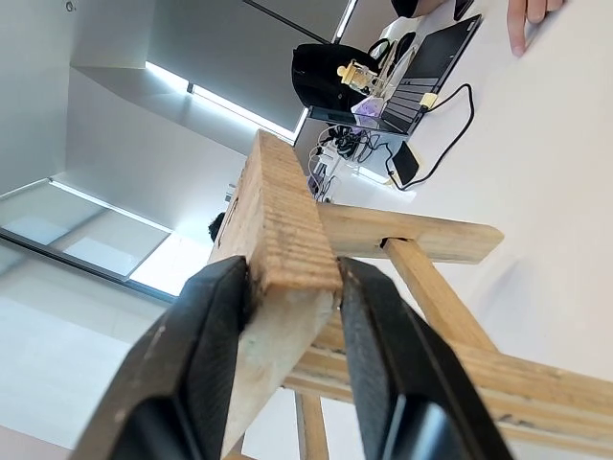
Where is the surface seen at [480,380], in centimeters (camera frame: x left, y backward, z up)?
(-6.2, -10.1, -4.6)

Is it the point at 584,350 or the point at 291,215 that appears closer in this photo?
the point at 291,215

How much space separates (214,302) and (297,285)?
2.2cm

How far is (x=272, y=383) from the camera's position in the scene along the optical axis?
10.1 cm

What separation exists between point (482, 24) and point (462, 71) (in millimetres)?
95

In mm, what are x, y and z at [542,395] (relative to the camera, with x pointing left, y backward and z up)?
(-87, -104, -53)

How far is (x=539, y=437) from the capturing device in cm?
10.5

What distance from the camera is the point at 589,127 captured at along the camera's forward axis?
0.240m

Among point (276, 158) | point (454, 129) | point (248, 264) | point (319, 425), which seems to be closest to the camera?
point (248, 264)

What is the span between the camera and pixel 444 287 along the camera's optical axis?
0.546 ft

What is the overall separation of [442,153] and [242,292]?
463 millimetres

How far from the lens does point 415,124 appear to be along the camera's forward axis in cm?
61.3

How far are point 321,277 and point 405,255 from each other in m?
0.122

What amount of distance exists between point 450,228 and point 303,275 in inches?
6.97

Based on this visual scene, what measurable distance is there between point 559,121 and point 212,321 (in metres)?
0.362

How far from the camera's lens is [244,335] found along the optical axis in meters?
0.088

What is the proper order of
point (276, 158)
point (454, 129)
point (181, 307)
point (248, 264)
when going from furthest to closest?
1. point (454, 129)
2. point (276, 158)
3. point (248, 264)
4. point (181, 307)

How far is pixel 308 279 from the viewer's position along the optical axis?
8.1cm

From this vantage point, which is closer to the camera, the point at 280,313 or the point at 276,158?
the point at 280,313

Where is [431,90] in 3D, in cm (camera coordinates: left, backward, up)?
(-26.7, -59.7, 32.0)

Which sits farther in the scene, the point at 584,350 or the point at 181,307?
the point at 584,350

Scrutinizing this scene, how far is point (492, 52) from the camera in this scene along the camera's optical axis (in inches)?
17.33

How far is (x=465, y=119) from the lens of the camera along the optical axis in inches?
17.29
